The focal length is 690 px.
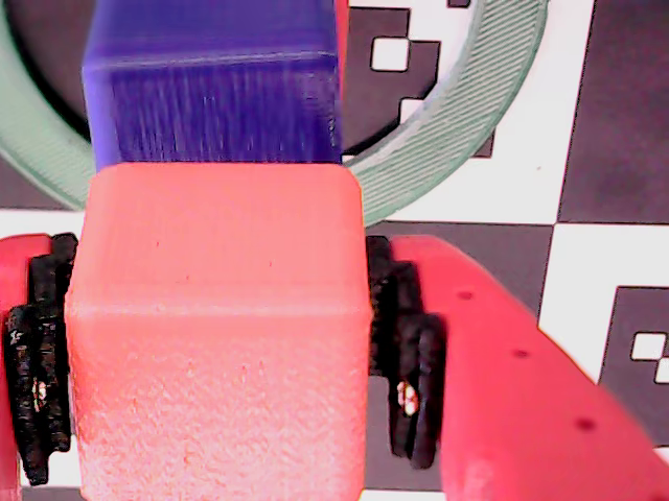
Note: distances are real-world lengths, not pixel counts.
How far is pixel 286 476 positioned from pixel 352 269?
0.033 m

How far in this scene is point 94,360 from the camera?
0.096 metres

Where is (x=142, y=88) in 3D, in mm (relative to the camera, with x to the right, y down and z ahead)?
(-38, -27, 117)

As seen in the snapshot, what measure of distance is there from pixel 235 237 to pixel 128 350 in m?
0.023

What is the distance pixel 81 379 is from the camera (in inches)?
3.83

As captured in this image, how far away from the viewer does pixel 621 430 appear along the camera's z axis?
80 millimetres

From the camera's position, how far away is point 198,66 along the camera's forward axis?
0.116m

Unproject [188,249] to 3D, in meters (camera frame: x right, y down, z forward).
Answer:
(-0.025, 0.001, 0.102)

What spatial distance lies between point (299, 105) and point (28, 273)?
0.175 ft

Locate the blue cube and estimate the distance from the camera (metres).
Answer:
[214, 89], 0.118 metres

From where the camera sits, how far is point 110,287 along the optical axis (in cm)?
9.6

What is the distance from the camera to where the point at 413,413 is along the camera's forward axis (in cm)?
10.0

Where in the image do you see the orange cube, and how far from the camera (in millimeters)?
[217, 334], 97 millimeters

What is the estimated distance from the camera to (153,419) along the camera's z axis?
9.9 centimetres

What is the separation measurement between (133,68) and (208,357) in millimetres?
53

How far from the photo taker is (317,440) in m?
0.103
